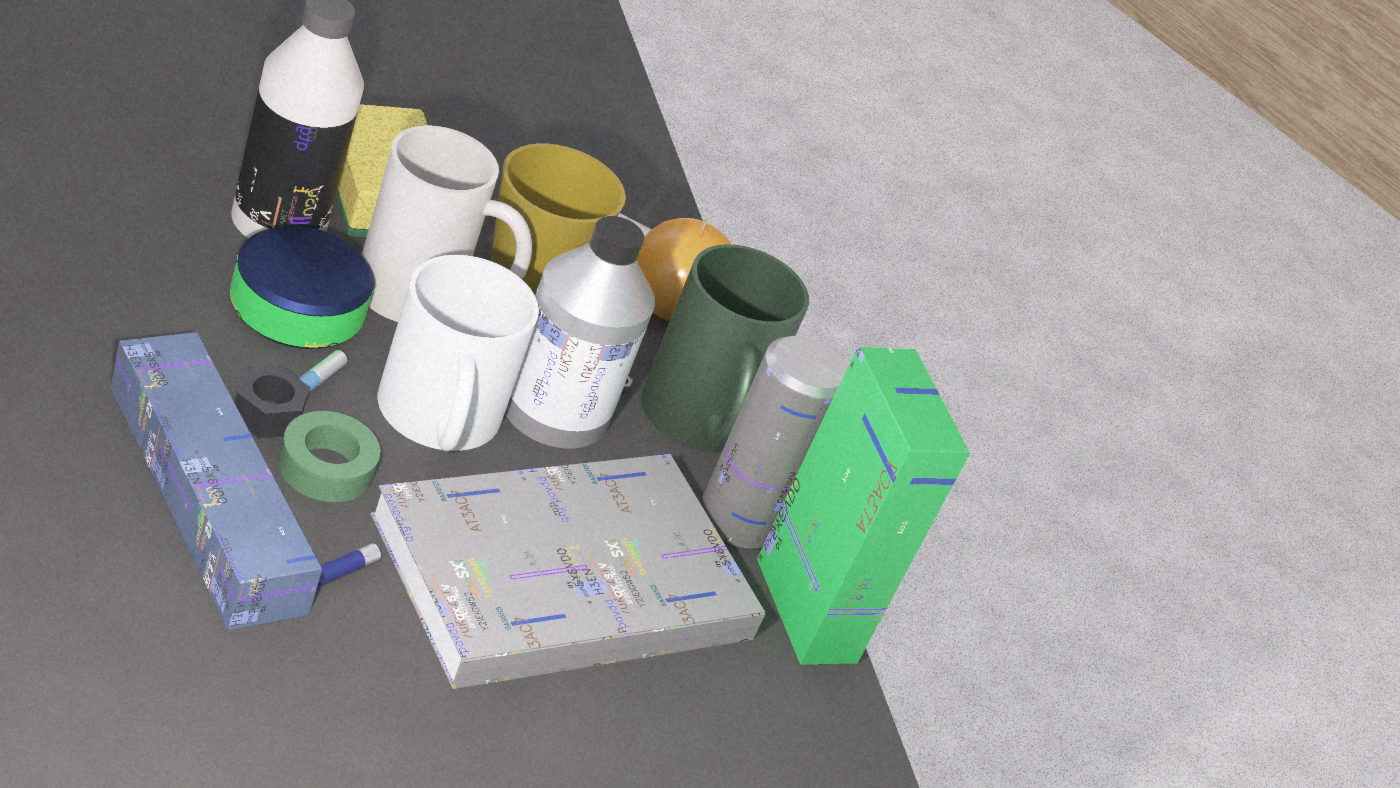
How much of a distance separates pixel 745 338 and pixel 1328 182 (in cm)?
232.0

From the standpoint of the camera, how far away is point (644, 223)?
154.6cm

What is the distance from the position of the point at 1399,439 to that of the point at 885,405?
193.2 cm

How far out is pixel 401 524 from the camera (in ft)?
3.981

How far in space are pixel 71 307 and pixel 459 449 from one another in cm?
24.6

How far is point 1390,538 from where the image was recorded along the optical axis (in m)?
2.741

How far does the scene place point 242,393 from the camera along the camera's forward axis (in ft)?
4.121

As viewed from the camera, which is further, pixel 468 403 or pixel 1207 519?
pixel 1207 519

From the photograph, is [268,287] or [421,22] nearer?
[268,287]

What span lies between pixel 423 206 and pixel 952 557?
4.091ft

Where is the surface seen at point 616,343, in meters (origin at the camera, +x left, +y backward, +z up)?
(0.050, -1.290, 0.030)

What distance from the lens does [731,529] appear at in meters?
1.310

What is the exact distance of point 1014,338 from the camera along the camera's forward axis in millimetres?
2811

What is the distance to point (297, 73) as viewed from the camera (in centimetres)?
132.1

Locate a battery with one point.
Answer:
(349,563)

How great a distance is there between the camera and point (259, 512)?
1.166 meters

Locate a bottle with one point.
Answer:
(301, 125)

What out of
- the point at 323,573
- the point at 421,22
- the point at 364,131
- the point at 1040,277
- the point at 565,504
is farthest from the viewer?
the point at 1040,277

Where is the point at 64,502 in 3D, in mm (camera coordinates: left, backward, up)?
(345, -1179, -59)
